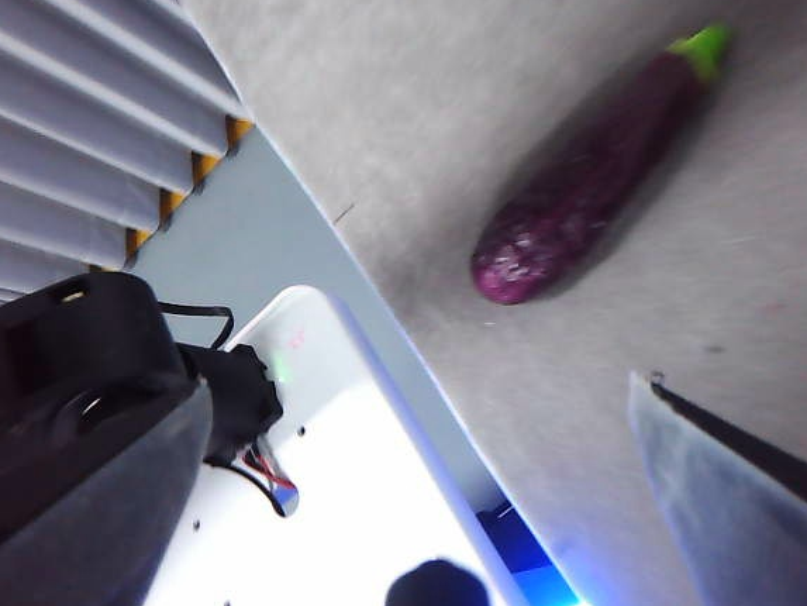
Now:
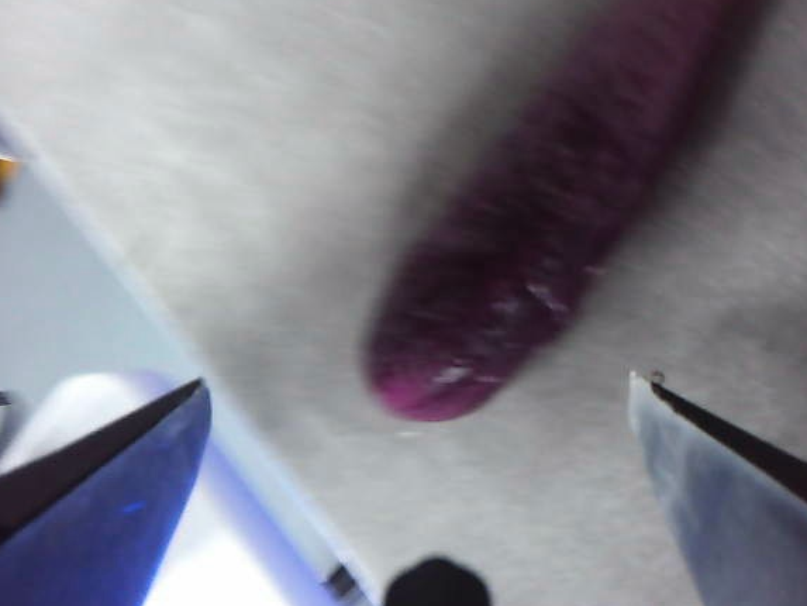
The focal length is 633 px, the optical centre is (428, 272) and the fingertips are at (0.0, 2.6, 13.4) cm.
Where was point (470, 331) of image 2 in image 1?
[531, 245]
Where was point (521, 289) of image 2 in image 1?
[560, 225]
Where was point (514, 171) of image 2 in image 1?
[560, 167]
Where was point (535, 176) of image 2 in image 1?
[570, 170]
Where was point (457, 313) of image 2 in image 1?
[524, 235]
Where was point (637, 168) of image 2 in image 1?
[625, 173]
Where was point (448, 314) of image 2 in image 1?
[520, 236]
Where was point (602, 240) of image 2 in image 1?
[606, 209]
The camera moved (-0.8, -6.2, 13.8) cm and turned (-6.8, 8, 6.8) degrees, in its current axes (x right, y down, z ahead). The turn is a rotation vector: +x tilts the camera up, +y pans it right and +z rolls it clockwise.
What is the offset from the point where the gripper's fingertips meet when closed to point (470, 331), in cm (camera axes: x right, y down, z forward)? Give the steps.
In image 1: (531, 245)
Lens distortion: small
Corrected for the turn = (531, 245) rotated by (6.8, -8, -6.8) degrees = (434, 163)
Parallax in y = 163 - 331 = -168 px
Pixels from centre = 163 - 272 = -109 px
Depth = (focal length × move down - pixels from centre × move ahead) / parallax = (633 × (-6.2) - (-109) × 13.8) / (-168) = (-3924.6 - (-1504.2)) / (-168) = -2420.4 / (-168) = 14.4 cm
Right of the camera = (x - centre x) × depth / focal length = (470 - 428) × 14.4 / 633 = 1.0 cm
Down from the camera = (y - centre y) × depth / focal length = (331 - 272) × 14.4 / 633 = 1.3 cm
From the fingertips = (right, down, depth) - fingertips = (1.0, 1.3, 14.4) - (0.0, 2.6, 13.4) = (1.0, -1.3, 1.0) cm
Is that point where the fingertips would close? maybe
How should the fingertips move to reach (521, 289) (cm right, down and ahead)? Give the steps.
In image 1: (560, 225)
Lens distortion: small
Corrected for the turn = (560, 225) rotated by (6.8, -8, -6.8) degrees = (460, 140)
Parallax in y = 140 - 289 = -149 px
Pixels from centre = 140 - 272 = -132 px
Depth = (focal length × move down - pixels from centre × move ahead) / parallax = (633 × (-6.2) - (-132) × 13.8) / (-149) = (-3924.6 - (-1821.6)) / (-149) = -2103 / (-149) = 14.1 cm
Right of the camera = (x - centre x) × depth / focal length = (521 - 428) × 14.1 / 633 = 2.1 cm
Down from the camera = (y - centre y) × depth / focal length = (289 - 272) × 14.1 / 633 = 0.4 cm
From the fingertips = (right, down, depth) - fingertips = (2.1, 0.4, 14.1) - (0.0, 2.6, 13.4) = (2.1, -2.2, 0.7) cm
Is that point where the fingertips would close? no
